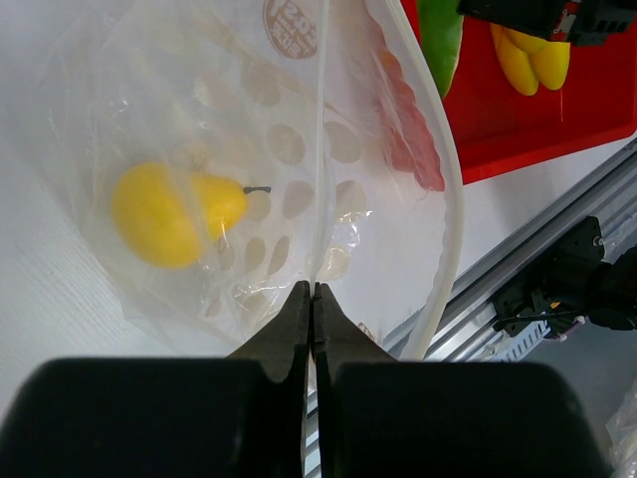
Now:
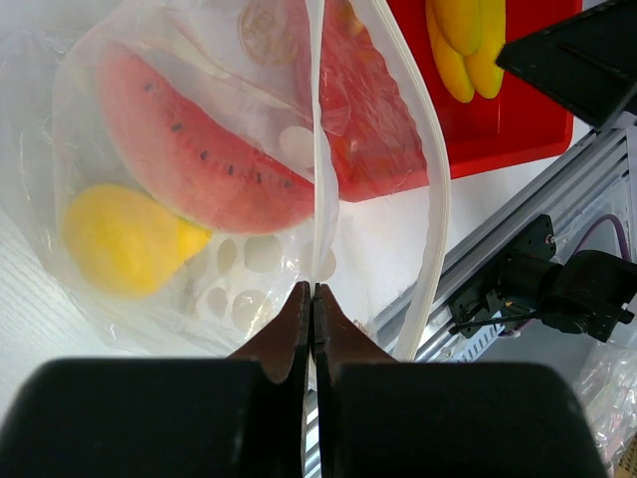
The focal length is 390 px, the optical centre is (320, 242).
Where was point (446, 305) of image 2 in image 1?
[490, 301]
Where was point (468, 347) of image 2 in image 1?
[512, 346]
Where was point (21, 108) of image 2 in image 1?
[124, 99]
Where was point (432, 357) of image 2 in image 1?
[475, 353]
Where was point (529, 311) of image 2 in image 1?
[576, 311]
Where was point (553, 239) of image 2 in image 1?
[601, 241]
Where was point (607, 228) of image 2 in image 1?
out of view
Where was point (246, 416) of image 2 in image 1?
on the gripper
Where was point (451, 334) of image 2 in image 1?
[495, 330]
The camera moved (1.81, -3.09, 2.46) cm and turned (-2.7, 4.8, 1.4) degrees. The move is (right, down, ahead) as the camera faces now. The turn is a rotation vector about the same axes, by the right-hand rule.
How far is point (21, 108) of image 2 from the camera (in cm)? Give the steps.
Same point in image 1: (124, 99)
Lens distortion: small
With the camera's turn undone = (124, 99) rotated by (2.7, -4.8, -1.4) degrees = (73, 76)
Shift in x = 73 - 21 = 52 px
Pixels from centre = 73 - 320 = -247 px
Depth = (focal length × move right - pixels from centre × move ahead) / shift = (390 × 1.81 - (-247) × 2.46) / 52 = (705.9 - (-607.62)) / 52 = 1313.52 / 52 = 25.3 cm
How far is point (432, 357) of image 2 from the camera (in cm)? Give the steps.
Same point in image 1: (475, 353)
Lens distortion: small
With the camera's turn undone = (475, 353) rotated by (2.7, -4.8, -1.4) degrees = (439, 327)
Shift in y = 327 - 357 = -30 px
Pixels from centre = 327 - 242 = 85 px
Depth = (focal length × move down - pixels from centre × move ahead) / shift = (390 × (-3.09) - 85 × 2.46) / (-30) = (-1205.1 - 209.1) / (-30) = -1414.2 / (-30) = 47.1 cm
